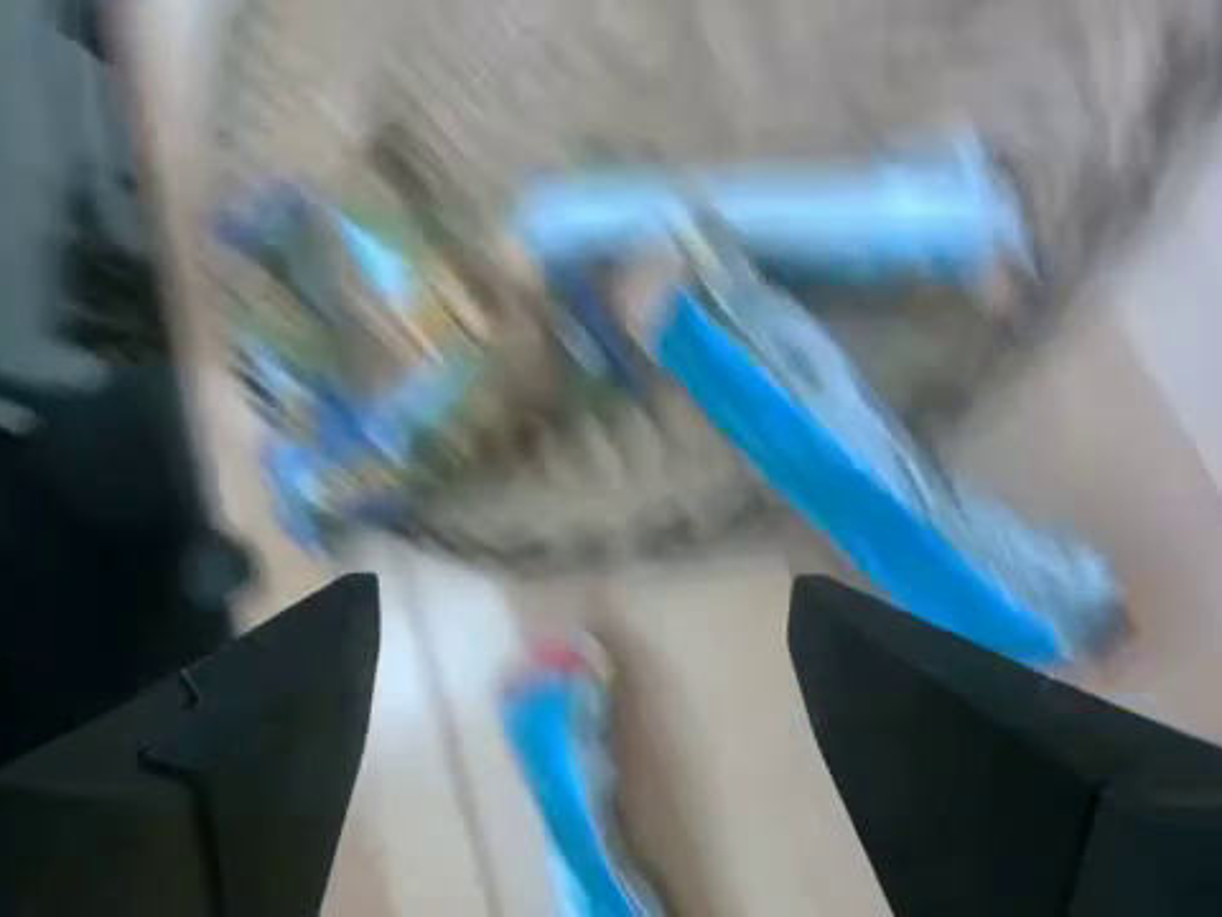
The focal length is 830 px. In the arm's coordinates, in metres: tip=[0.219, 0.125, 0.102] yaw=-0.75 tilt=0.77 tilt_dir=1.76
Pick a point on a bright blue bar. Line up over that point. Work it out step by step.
Bright blue bar: at (836, 459)
Going straight down, the gripper lands at: (841, 565)
Offset right in the picture ≈ 0.002 m
Offset up in the picture ≈ 0.025 m
Picture right, in the arm's axes = (cos(yaw), sin(yaw)) = (cos(-0.75), sin(-0.75)) = (0.732, -0.682)
Picture up, in the arm's axes = (-sin(yaw), cos(yaw)) = (0.682, 0.732)
Move = offset right × picture right + offset up × picture up = 0.002 × (0.732, -0.682) + 0.025 × (0.682, 0.732) = (0.019, 0.017) m
Target = tip + move = (0.219, 0.125) + (0.019, 0.017) = (0.238, 0.142) m
Length of the move = √(0.019² + 0.017²) = 0.025 m
Lined up to begin with (within 0.02 m)? 0.025 ≥ 0.02, so no
